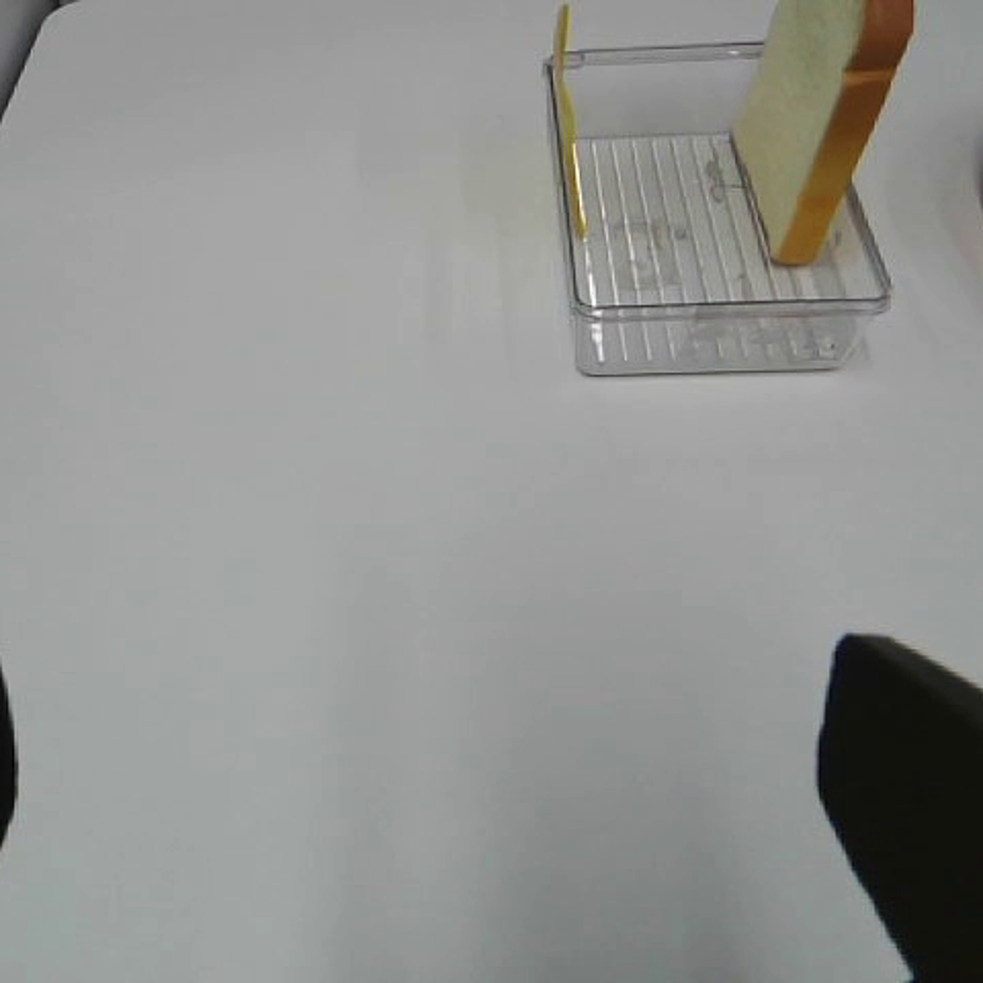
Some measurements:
Quick sanity check: is the slice at (832, 56) closer than 19 centimeters to the end effector tips? Write 1 for yes and 0 for no. 0
